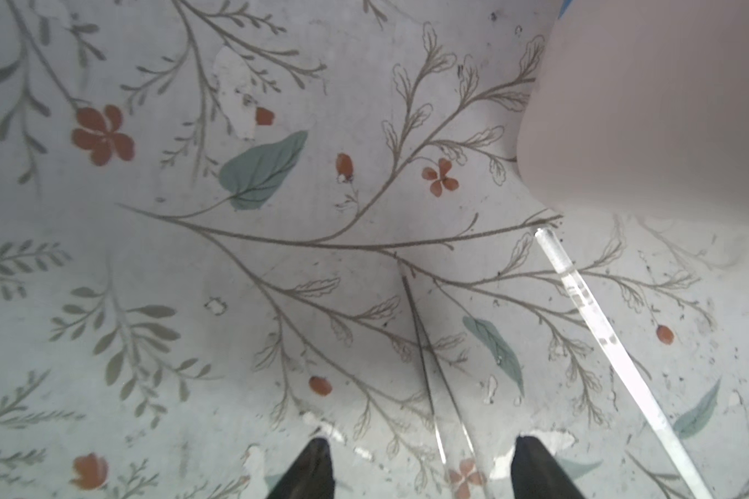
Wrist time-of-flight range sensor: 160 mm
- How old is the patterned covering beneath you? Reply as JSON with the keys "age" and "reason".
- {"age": null, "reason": "I can't tell its age from a photo; I can only see that the surface has some worn patches."}
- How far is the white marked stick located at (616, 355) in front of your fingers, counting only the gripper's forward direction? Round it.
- approx. 5 centimetres
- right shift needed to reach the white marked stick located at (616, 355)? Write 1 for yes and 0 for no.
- 1
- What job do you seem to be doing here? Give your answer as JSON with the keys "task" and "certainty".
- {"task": "possibly handling thin, stick-like items near a pale rounded object on a patterned surface", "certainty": "low"}
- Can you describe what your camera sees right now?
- I'm looking down at a pale surface printed with brown branches, green leaves and small reddish flowers, with some worn white patches. A whitish stick lies on the right below a smooth, pale rounded object in the top right corner. Two dark gripper fingertips show at the bottom edge, with a thin, see-through pointed shape between them.
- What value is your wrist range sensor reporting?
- 160 mm
